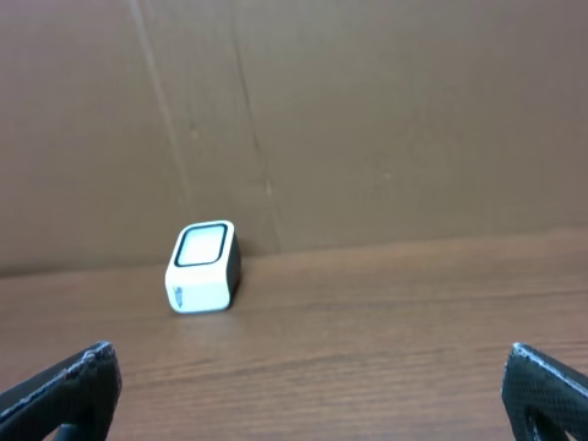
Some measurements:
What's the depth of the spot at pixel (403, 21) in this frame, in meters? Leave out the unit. 0.529
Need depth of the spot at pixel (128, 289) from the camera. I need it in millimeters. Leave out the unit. 675
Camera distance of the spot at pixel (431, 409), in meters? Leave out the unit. 0.353
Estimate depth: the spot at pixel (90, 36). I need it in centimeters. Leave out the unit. 61.2
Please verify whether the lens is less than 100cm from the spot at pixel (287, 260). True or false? True
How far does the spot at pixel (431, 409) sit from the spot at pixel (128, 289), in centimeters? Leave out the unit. 51.8
